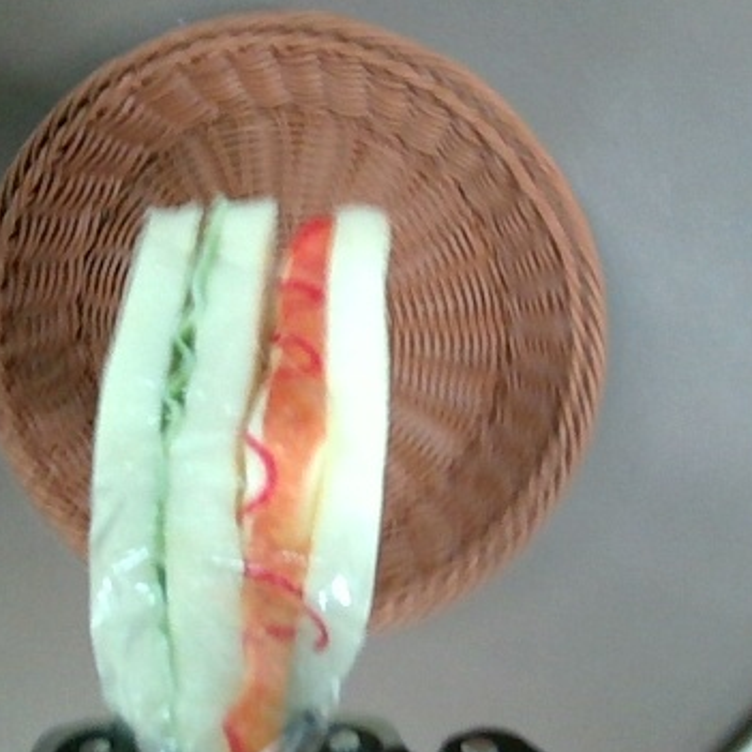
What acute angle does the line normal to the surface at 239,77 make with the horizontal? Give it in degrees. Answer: about 35 deg
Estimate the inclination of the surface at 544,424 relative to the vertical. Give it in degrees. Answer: about 26 deg
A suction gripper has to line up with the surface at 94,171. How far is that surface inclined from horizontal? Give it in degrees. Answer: about 60 deg
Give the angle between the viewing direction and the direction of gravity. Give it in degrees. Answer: about 15 deg
